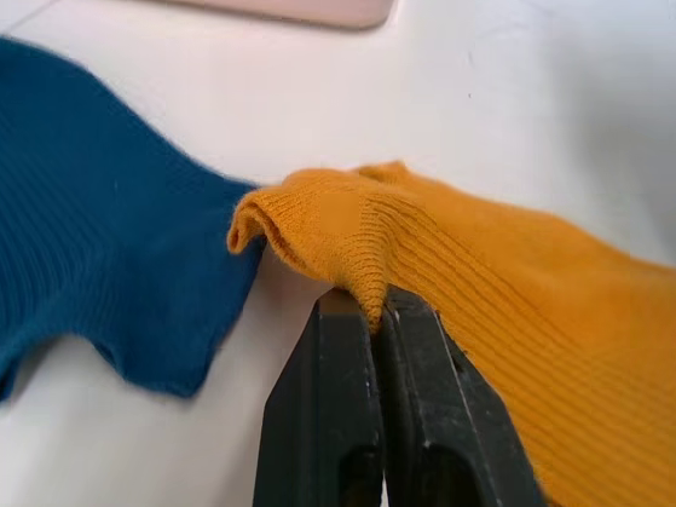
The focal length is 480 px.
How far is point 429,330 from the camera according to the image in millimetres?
73

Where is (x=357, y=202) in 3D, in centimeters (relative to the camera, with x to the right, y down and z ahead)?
(0.4, -1.1, 10.3)

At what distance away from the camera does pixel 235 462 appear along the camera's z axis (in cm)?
11.2

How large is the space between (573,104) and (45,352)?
251 mm

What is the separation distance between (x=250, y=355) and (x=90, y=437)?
4.3 cm

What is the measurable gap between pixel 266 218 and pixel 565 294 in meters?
0.088

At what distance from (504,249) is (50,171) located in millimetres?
154

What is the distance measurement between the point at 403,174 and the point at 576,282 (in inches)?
2.53

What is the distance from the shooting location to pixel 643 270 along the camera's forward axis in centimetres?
15.6

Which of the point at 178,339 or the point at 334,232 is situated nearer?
the point at 334,232

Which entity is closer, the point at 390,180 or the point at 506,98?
the point at 390,180

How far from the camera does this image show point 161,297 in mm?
132

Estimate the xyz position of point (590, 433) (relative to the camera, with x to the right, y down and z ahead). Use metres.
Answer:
(0.057, 0.041, 0.109)

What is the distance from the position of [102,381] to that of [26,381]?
1.9 cm

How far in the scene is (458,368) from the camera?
6.7cm

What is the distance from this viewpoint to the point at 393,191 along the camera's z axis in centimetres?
11.5

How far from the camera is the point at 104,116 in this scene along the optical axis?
186 mm

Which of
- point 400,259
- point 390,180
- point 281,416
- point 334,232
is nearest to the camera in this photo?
point 281,416

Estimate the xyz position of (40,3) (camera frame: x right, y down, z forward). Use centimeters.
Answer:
(-17.6, -14.8, 27.1)

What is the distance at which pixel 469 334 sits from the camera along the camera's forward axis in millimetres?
122

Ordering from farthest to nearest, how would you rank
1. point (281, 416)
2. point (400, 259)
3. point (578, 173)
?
point (578, 173) → point (400, 259) → point (281, 416)

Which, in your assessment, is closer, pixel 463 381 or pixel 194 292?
pixel 463 381

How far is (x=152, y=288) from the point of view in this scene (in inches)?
5.25
